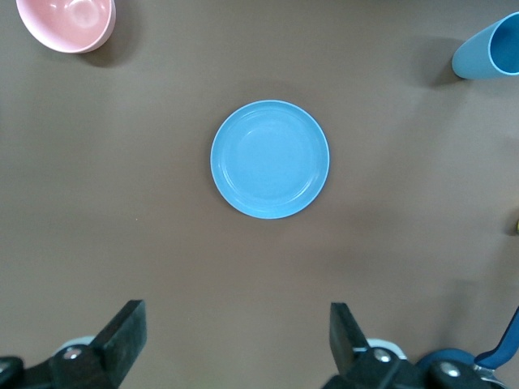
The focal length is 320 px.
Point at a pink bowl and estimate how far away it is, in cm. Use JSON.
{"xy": [69, 26], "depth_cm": 49.3}
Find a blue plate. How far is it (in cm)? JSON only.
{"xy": [269, 151], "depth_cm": 53.9}
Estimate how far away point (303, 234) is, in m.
0.573
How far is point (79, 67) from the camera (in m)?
0.517
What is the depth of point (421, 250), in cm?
57.8
